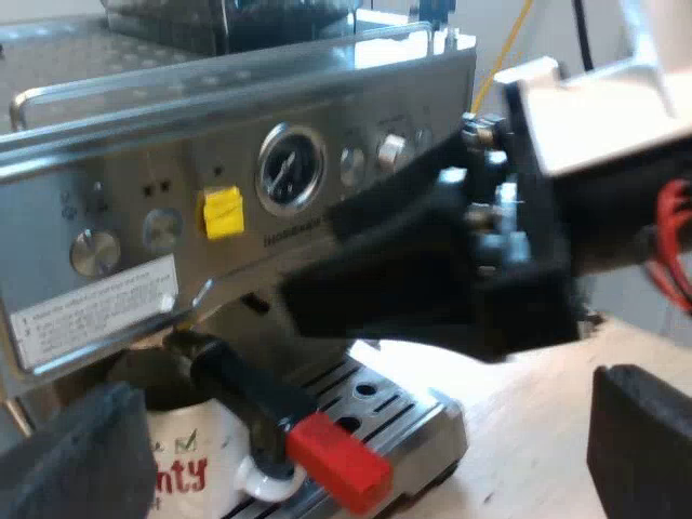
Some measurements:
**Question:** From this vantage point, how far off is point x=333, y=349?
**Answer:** 23 inches.

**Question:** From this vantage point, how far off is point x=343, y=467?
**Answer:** 11 inches.

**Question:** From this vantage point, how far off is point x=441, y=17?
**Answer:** 46 inches.

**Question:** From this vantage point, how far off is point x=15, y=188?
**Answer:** 9 inches.

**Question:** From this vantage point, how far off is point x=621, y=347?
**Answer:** 27 inches.

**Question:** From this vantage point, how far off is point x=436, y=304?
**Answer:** 8 inches.

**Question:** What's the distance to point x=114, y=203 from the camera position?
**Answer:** 10 inches.

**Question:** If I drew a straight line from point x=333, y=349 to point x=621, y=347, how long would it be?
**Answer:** 13 inches.

